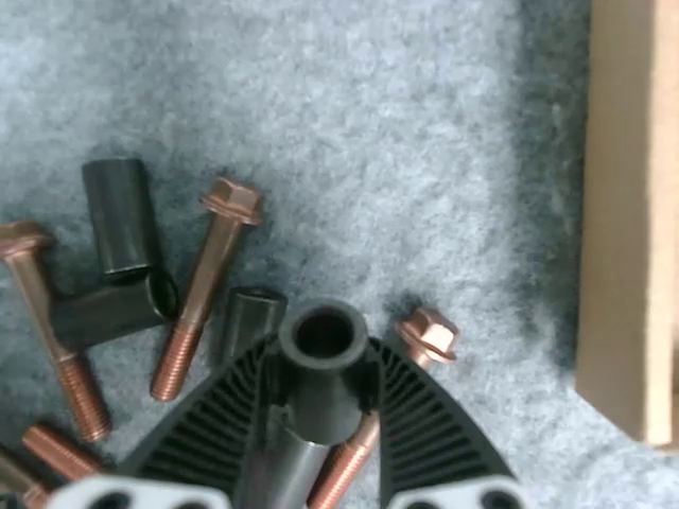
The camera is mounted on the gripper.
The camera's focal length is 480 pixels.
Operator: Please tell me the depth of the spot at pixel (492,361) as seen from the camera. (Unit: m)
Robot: 0.147 metres
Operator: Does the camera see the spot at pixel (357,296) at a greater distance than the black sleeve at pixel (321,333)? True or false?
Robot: true
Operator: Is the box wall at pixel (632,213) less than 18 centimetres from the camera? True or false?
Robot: true
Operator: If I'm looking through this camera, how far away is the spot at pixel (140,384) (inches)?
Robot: 6.2 inches
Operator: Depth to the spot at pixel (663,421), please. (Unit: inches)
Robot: 4.0 inches
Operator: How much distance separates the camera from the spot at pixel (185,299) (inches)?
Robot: 5.9 inches
